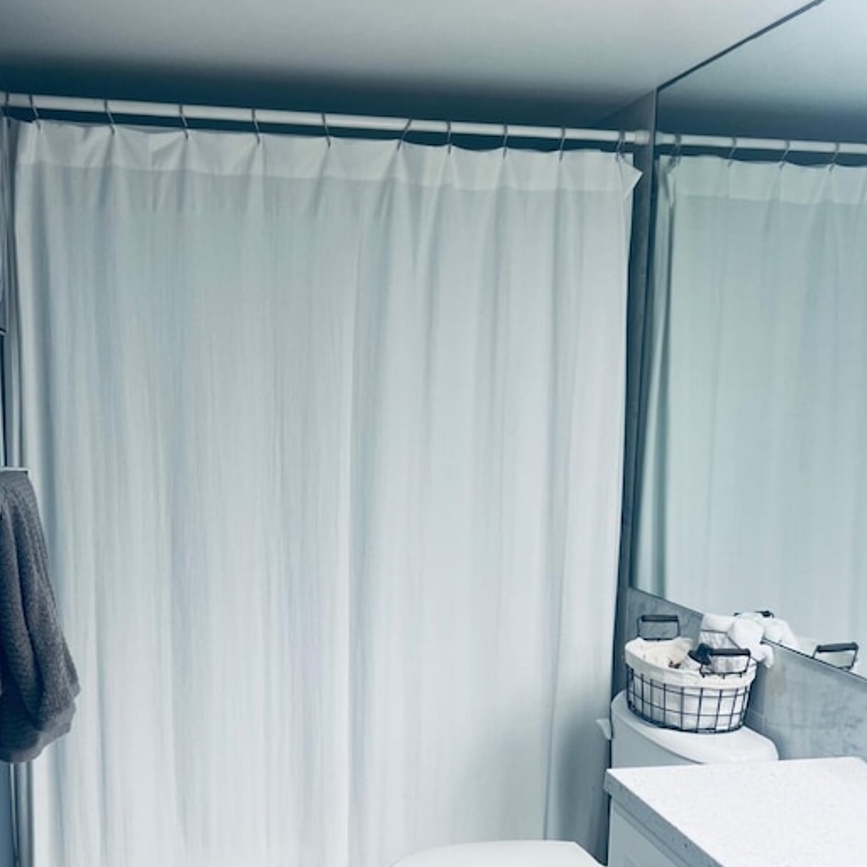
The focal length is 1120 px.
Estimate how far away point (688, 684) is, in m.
2.20
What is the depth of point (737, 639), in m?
2.24
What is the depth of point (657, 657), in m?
2.34
